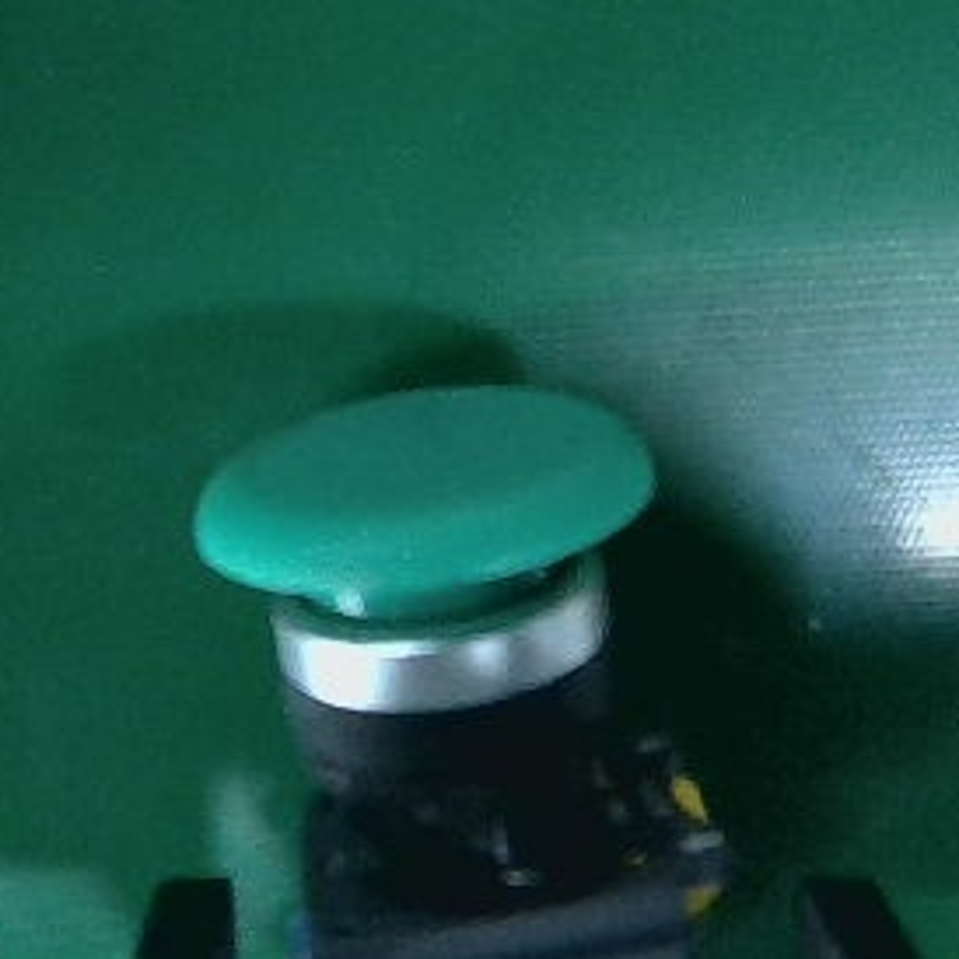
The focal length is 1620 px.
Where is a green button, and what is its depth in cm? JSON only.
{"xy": [407, 505], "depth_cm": 14.0}
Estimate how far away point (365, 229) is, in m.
0.15
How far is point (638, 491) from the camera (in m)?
0.15
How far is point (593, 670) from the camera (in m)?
0.15
